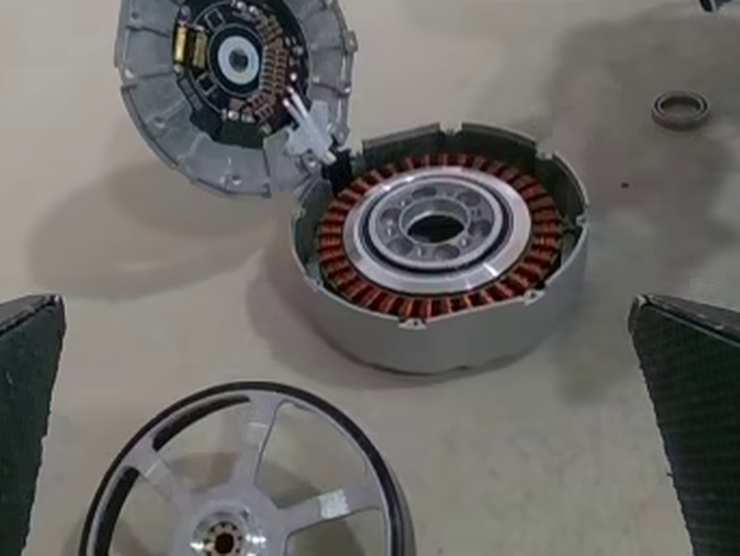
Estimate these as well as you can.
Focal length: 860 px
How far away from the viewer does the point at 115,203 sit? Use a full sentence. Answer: The camera is separated from the point at 115,203 by 32.3 cm.
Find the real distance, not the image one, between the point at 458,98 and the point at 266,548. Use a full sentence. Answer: The Euclidean distance from the point at 458,98 to the point at 266,548 measures 20.3 cm.
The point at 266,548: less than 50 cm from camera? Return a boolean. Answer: True
